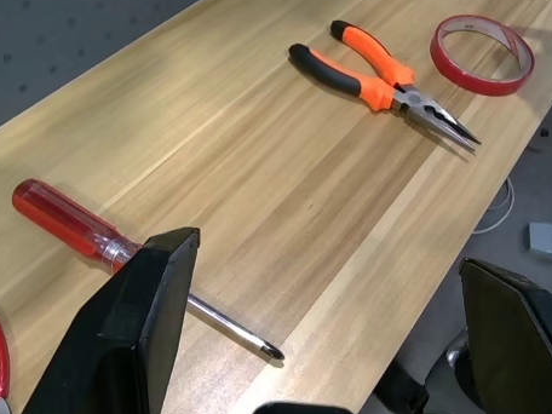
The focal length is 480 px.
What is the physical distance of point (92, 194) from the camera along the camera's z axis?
0.309 meters

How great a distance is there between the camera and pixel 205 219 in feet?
0.970

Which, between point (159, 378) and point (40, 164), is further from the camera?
point (40, 164)

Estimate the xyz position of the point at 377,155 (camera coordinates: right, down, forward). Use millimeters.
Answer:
(68, -34, 320)

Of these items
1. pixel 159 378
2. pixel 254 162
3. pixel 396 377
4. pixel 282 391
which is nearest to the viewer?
pixel 159 378

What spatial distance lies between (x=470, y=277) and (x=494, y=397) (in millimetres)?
31

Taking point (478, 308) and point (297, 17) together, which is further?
point (297, 17)

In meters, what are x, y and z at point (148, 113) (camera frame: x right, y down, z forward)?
(-0.090, -0.066, 0.347)

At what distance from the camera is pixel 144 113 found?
1.140 ft

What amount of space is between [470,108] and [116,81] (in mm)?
259

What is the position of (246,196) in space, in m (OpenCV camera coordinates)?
(-0.019, -0.006, 0.304)

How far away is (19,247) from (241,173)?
13.9 centimetres

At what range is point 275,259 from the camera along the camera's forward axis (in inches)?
10.97

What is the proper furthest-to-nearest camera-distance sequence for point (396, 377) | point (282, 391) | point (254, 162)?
point (396, 377) > point (254, 162) > point (282, 391)

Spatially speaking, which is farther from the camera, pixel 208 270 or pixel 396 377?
pixel 396 377

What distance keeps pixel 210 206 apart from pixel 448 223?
148 mm

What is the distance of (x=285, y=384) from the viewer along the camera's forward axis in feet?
0.780

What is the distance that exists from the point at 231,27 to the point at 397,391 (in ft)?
2.037

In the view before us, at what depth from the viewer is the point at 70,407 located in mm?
69

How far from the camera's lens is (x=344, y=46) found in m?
0.384

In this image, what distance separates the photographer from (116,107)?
35.1 cm

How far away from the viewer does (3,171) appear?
1.052ft

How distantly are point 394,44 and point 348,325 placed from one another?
9.40 inches
